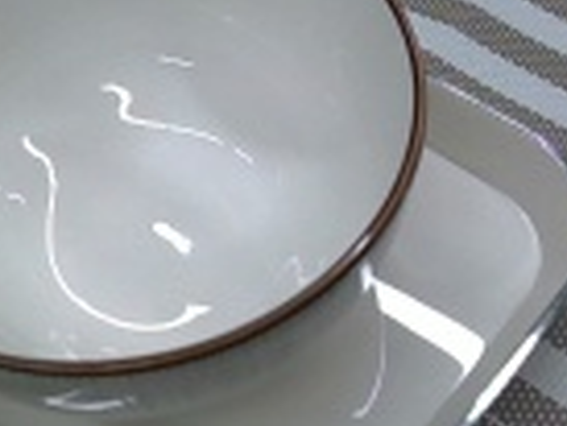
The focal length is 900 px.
What's the 3D distance the point at column 527, row 279 to the point at column 424, row 2 in centimeters?
9.6 cm

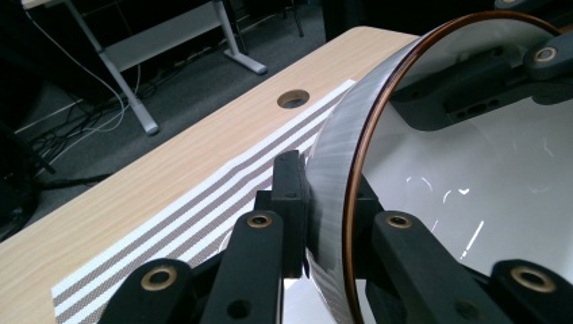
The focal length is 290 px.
What's the 3D distance the point at column 235, row 14 to the point at column 539, row 65 in centimeters?
261.2 cm

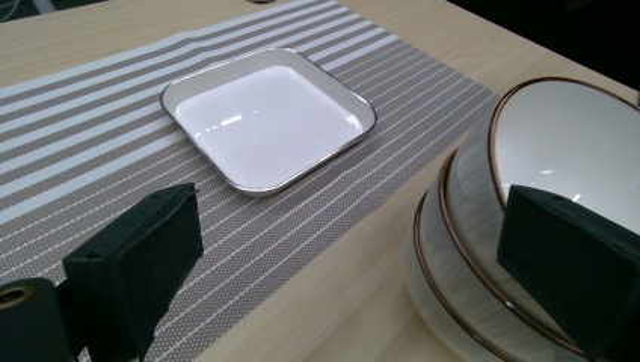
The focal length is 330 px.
What's the 3D distance the point at column 53, row 139 to the point at column 145, row 225 in centimeters?
26.6 cm

